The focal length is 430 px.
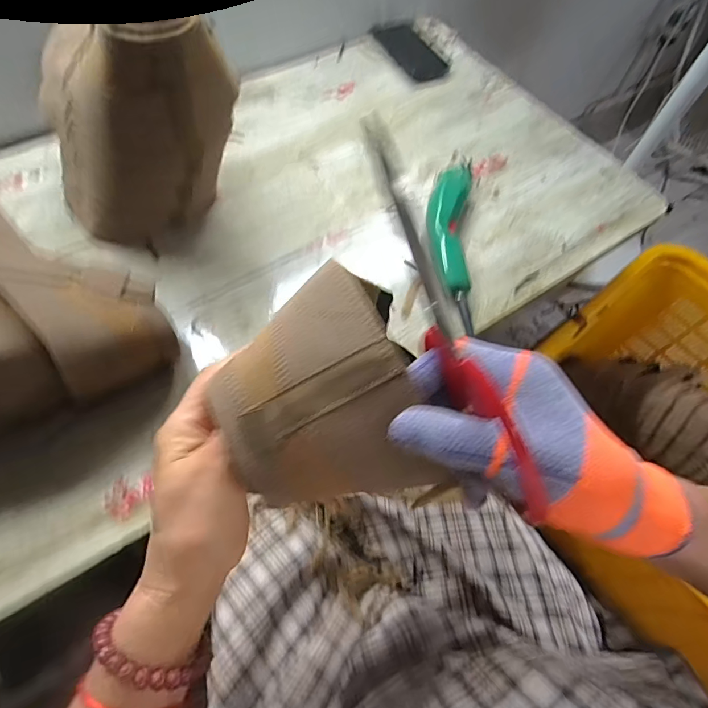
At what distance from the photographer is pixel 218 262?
563mm

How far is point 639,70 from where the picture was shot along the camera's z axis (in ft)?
4.889

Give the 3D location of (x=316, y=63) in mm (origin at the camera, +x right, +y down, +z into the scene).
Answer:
(-69, -541, 802)

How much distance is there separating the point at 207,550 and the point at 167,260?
1.421ft

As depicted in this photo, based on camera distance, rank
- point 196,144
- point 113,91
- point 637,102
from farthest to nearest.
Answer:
point 637,102
point 196,144
point 113,91

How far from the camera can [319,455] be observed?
221 millimetres

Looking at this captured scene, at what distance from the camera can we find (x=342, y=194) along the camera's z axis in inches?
24.91

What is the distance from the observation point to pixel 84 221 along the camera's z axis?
0.562 m

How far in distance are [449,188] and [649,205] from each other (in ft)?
1.013

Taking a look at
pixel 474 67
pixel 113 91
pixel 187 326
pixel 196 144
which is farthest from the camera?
pixel 474 67

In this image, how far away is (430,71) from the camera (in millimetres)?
774

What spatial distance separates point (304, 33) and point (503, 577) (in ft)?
3.146

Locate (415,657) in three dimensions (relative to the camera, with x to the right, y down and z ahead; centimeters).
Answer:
(5.5, 27.3, 38.7)

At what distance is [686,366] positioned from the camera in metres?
0.888

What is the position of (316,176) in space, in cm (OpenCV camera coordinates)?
(-5.6, -26.7, 64.8)

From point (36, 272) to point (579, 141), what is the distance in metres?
0.791

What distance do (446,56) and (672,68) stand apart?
1063 mm

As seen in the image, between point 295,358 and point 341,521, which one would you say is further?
point 341,521

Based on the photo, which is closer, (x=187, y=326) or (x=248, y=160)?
(x=187, y=326)

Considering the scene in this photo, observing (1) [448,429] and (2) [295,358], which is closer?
(1) [448,429]

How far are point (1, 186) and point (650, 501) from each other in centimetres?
81.9

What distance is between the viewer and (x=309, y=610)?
40.0cm

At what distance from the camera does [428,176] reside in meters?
0.664
